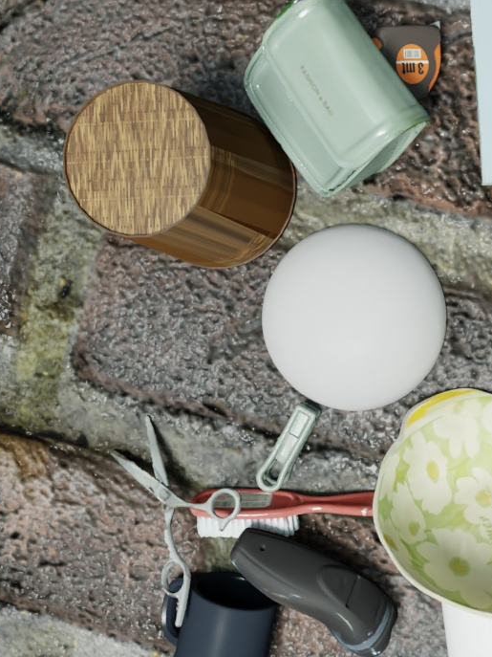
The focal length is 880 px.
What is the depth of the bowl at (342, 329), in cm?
68.3
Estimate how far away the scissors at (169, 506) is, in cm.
69.7
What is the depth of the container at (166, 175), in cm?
63.7
